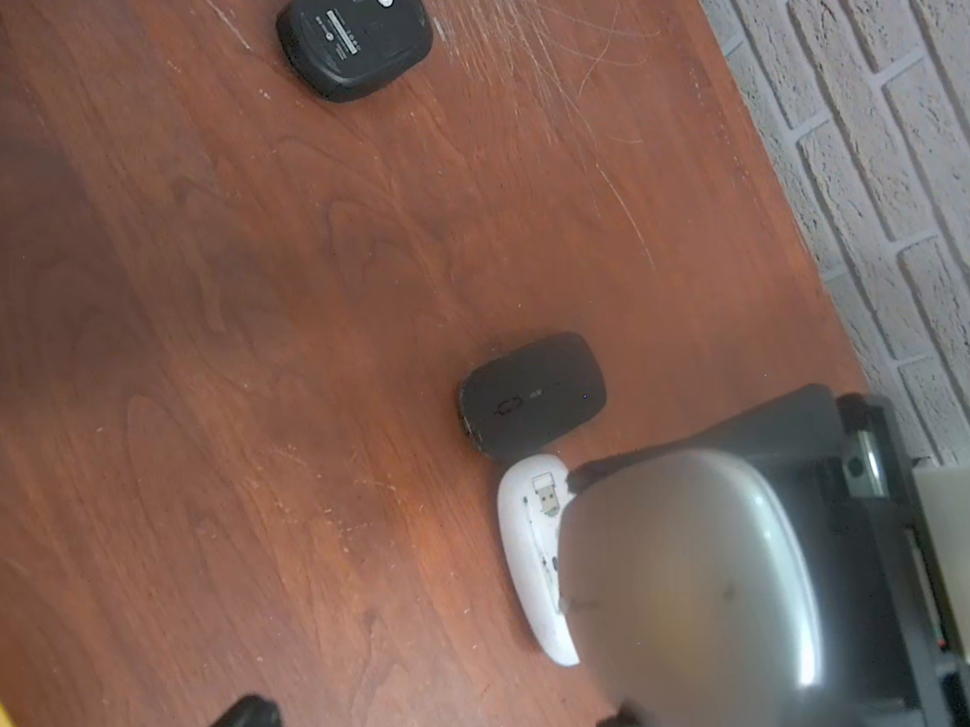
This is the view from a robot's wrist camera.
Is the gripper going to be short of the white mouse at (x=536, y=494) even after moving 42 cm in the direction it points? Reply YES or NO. NO
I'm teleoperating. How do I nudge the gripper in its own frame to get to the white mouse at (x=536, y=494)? left by 0.1 cm / down by 12.3 cm / forward by 21.2 cm
